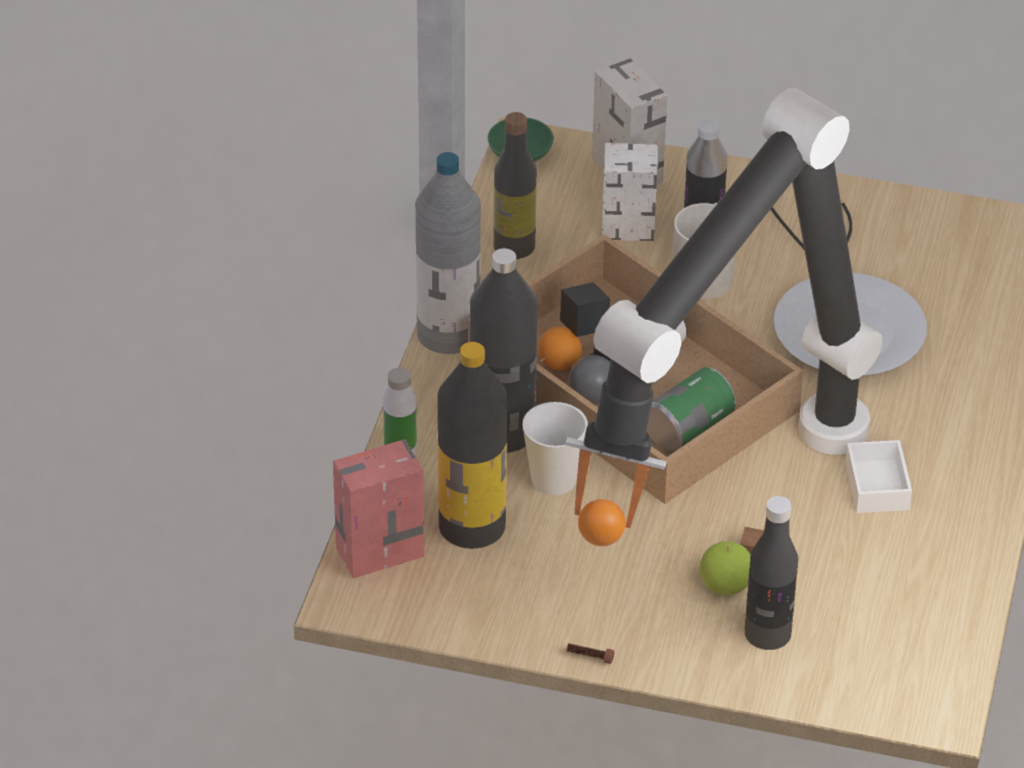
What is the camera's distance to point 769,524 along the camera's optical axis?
4345 mm

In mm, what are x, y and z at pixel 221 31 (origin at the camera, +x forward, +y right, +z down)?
(6774, -556, -674)

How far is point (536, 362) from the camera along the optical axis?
15.322ft

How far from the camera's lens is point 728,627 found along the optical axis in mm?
4501

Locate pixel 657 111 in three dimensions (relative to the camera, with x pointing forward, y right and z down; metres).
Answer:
(5.034, 0.207, -0.387)

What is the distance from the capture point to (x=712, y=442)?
15.304ft

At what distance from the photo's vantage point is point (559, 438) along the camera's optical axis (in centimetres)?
468.4

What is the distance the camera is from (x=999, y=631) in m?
4.500

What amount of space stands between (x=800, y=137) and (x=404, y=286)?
6.774 ft

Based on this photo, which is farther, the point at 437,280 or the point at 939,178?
the point at 939,178

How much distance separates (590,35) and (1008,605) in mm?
2483

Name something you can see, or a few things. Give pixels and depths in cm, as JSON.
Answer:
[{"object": "bottle", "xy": [515, 191], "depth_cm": 492.5}]

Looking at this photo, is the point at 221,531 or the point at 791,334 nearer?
the point at 791,334

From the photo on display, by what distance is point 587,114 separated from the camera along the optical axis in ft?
21.657

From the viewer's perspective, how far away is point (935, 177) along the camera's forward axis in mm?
6477

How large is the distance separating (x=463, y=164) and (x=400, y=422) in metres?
1.727

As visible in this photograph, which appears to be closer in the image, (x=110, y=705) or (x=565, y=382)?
(x=565, y=382)

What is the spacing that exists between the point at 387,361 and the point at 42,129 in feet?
2.965
